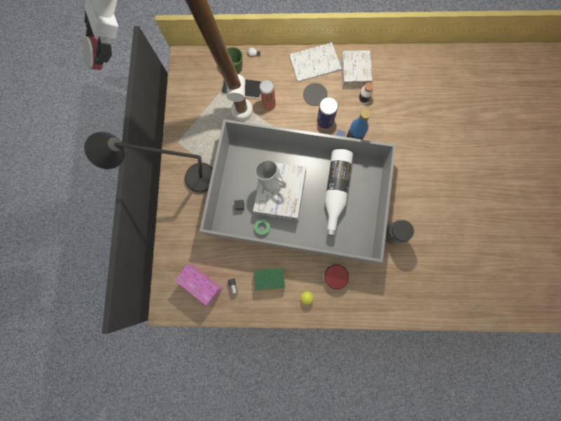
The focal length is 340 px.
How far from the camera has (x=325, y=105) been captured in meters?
1.173

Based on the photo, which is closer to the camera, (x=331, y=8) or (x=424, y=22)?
(x=424, y=22)

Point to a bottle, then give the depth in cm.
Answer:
(337, 186), 116.1 cm

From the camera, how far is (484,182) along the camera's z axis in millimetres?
1229

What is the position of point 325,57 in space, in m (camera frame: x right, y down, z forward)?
(0.179, -0.605, 1.328)

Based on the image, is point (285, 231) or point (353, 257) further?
point (285, 231)

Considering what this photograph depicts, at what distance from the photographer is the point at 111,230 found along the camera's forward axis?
6.100 feet

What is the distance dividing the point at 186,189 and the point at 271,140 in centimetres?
36.6

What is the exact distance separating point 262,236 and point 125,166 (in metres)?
0.541

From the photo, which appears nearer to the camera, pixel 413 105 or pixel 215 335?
pixel 413 105

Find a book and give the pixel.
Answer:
(315, 62)

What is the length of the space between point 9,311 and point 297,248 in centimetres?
171.1

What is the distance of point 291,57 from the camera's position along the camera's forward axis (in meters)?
1.332

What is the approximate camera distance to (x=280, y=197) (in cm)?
117.4

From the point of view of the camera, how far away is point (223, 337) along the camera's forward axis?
1.736 meters

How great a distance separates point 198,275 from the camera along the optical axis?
3.688ft

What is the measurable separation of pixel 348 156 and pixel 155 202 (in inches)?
32.84

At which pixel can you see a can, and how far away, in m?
(327, 112), 1.168 m

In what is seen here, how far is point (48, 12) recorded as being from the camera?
6.998ft

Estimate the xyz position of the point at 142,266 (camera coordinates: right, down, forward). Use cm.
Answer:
(-54.2, 22.2, 132.2)
